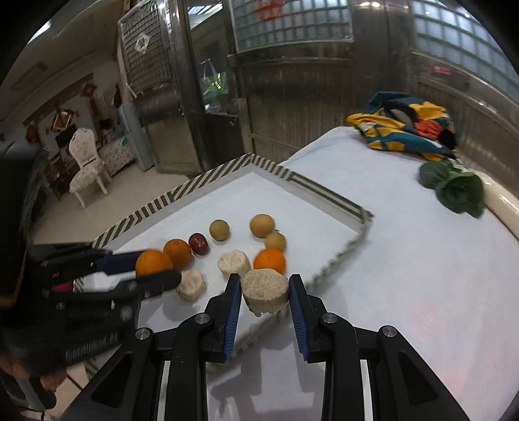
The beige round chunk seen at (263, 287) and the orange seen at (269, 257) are 7 centimeters apart.
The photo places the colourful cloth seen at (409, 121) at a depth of 36 centimeters.
